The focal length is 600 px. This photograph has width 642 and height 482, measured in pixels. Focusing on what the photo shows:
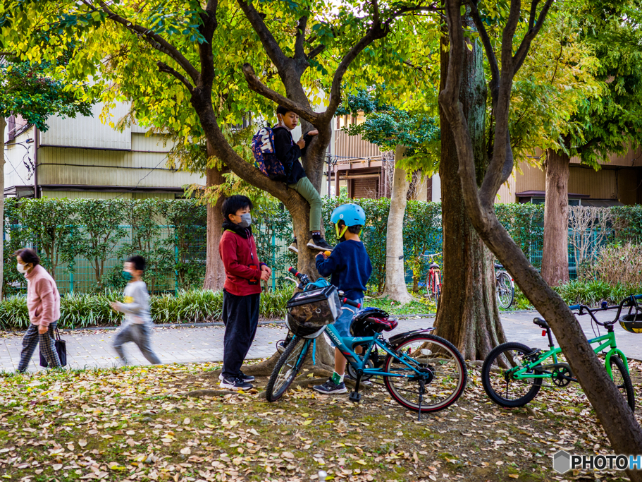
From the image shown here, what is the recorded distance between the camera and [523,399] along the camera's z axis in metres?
5.74

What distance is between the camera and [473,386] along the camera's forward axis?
250 inches

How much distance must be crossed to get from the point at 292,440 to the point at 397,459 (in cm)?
82

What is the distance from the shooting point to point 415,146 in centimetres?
1264

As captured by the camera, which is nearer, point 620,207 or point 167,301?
point 167,301

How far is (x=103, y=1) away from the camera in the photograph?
24.2 feet

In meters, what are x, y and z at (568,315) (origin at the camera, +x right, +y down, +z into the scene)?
(1.71, 0.51, 4.15)

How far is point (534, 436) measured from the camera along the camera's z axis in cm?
511

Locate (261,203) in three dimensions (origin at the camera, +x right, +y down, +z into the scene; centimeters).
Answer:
(-127, -80, 1282)

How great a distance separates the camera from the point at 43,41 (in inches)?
310

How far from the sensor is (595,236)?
57.0ft

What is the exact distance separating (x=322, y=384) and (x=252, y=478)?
1939 mm

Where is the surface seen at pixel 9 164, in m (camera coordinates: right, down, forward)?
(-11.71, -2.89, 22.35)

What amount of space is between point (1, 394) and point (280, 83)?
595 centimetres

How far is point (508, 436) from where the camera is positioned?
5053mm

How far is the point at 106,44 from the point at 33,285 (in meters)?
3.51

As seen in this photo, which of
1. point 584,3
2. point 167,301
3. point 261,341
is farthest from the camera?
point 584,3

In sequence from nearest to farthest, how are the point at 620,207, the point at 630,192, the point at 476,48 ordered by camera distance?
1. the point at 476,48
2. the point at 620,207
3. the point at 630,192

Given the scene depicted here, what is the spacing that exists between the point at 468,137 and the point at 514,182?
20.5 meters

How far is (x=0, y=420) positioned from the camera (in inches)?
195

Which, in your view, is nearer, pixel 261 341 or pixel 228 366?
pixel 228 366

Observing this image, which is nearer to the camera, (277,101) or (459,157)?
(459,157)

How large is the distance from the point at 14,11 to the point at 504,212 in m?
13.6
